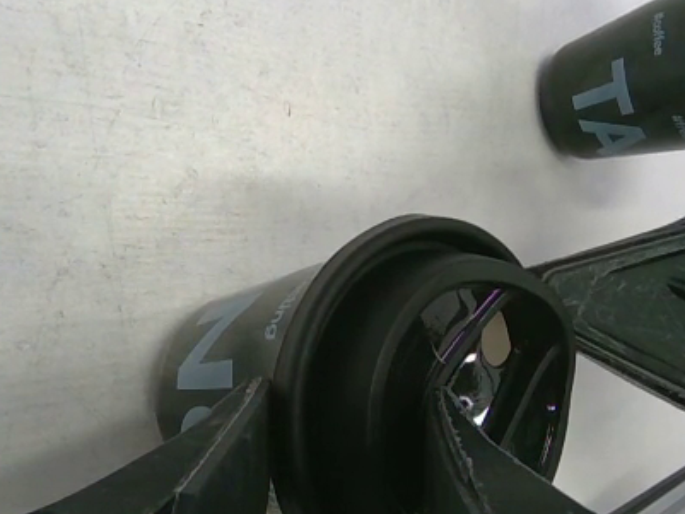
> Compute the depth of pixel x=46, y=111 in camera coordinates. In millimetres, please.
201 millimetres
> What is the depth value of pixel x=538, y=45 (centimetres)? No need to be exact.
38 centimetres
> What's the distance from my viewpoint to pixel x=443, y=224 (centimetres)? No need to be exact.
16 centimetres
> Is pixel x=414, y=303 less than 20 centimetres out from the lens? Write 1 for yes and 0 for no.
1
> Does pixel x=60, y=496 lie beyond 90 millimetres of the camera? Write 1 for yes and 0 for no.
1
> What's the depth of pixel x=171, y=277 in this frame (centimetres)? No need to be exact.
22 centimetres
